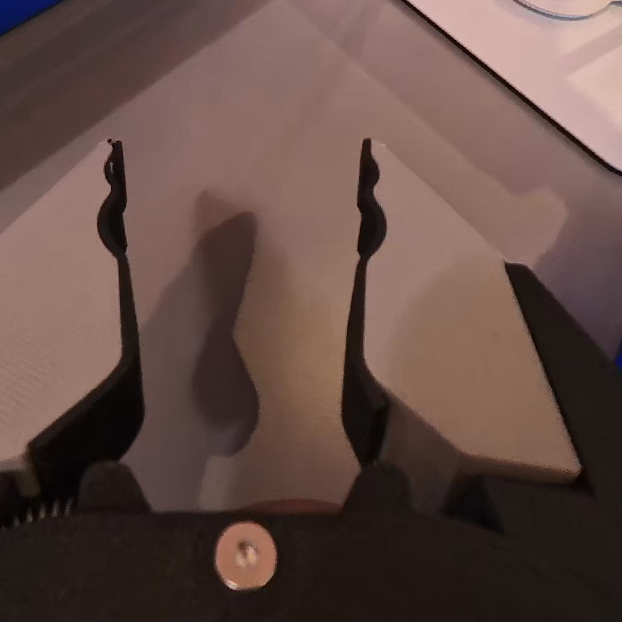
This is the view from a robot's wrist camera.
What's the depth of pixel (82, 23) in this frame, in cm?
18.5 centimeters

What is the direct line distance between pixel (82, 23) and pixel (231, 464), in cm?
17.6 centimeters

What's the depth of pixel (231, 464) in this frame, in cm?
18.2 centimeters

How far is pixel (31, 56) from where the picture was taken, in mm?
177 millimeters

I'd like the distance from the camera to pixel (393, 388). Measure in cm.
7.6 centimeters

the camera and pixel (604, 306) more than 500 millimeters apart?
No

